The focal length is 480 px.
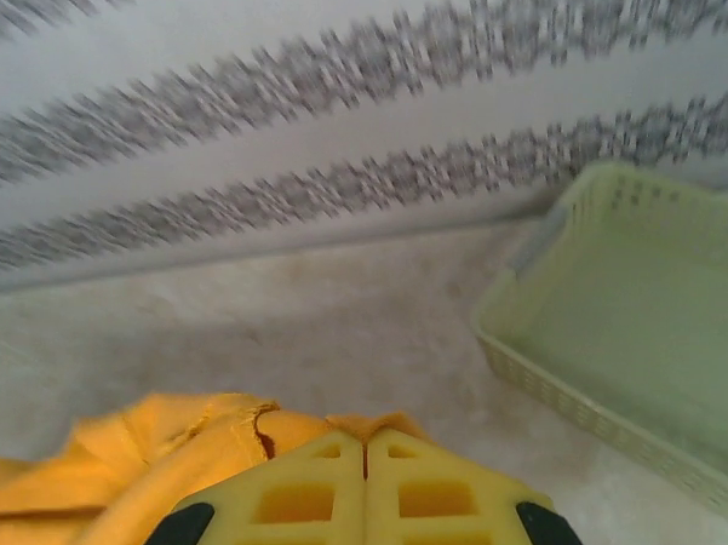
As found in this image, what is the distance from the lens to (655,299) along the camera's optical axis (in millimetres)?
427

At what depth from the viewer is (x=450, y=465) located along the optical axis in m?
0.074

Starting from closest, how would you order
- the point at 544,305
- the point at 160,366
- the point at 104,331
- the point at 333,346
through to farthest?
the point at 544,305, the point at 333,346, the point at 160,366, the point at 104,331

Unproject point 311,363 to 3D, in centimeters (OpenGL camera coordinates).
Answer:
(-5.2, -9.2, -48.1)

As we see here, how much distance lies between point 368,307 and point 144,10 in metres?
0.329

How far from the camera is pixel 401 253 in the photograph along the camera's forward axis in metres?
0.534

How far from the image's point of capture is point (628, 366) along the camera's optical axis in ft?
1.312

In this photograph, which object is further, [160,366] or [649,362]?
[160,366]

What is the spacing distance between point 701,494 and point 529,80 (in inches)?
13.27

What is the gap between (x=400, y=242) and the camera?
54.4cm

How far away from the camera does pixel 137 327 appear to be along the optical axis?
1.879 feet

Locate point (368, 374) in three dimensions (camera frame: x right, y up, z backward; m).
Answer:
(0.005, -0.098, -0.458)

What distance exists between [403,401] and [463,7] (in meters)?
0.329

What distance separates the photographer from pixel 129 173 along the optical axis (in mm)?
505

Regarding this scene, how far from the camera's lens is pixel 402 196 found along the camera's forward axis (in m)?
0.518

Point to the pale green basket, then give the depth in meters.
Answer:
(632,328), 0.417 meters

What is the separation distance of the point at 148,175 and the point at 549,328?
0.435 metres

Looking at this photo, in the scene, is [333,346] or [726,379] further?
[333,346]
